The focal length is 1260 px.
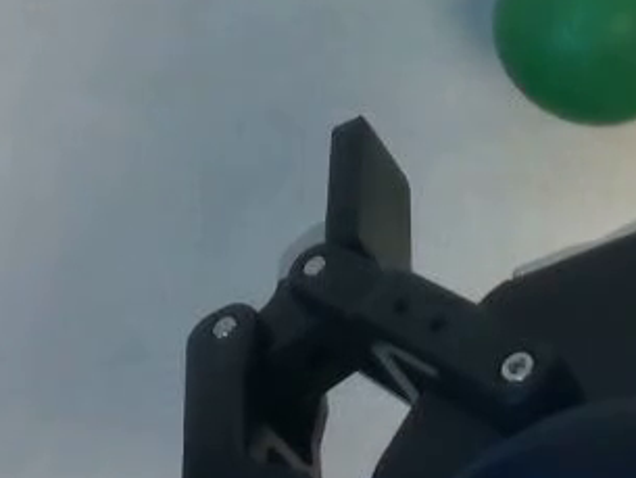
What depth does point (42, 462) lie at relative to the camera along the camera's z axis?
41.4 centimetres

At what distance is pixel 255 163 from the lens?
1.064ft

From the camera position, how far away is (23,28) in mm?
307

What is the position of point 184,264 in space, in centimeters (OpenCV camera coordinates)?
(-3.6, 0.7, 35.0)

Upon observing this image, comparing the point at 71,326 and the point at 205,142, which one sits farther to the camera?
the point at 71,326

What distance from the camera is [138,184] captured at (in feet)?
1.096

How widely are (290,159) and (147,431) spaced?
0.119 m

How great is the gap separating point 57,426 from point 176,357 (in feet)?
0.170

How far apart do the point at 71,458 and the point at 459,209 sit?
0.162 m

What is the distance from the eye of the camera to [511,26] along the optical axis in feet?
0.830

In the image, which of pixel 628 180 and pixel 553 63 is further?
pixel 628 180

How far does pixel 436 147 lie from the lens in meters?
0.313

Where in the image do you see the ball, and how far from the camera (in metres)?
(603, 15), 0.240 metres

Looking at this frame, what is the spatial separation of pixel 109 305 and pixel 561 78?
0.542 ft

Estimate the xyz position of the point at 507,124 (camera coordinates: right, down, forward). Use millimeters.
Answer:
(46, -28, 306)

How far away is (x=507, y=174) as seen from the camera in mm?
315

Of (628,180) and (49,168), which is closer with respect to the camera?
(628,180)

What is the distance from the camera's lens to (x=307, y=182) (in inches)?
12.83
